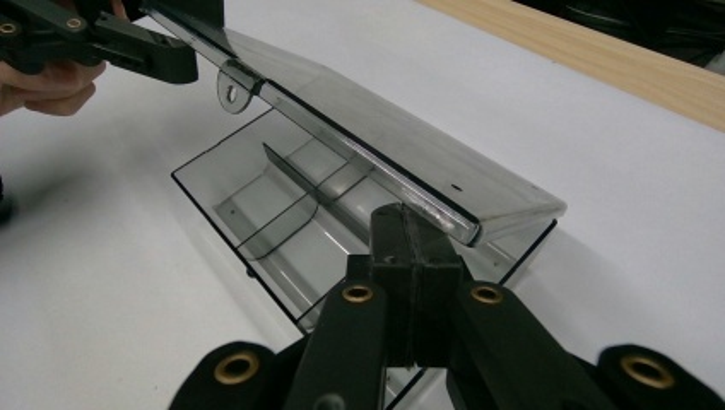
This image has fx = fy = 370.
<question>Is it pixel 163,229 or pixel 318,371 that's farther from the camera?</question>
<answer>pixel 163,229</answer>
<question>Tell me how far it is between pixel 496,374 and pixel 423,270. In mm, please. Roughly is fine. Just the number.</question>
<answer>25</answer>
<question>Of pixel 438,123 and pixel 423,270, which one is farther from the camera?</question>
<answer>pixel 438,123</answer>
<question>Roughly how much farther back than pixel 496,374 is pixel 48,178? In mm, please. Roughly is fine. Just the number.</question>
<answer>252</answer>
<question>What's the range from the camera to pixel 175,204? In mm, please. Roughly is fine. Just the number.</question>
<answer>272</answer>
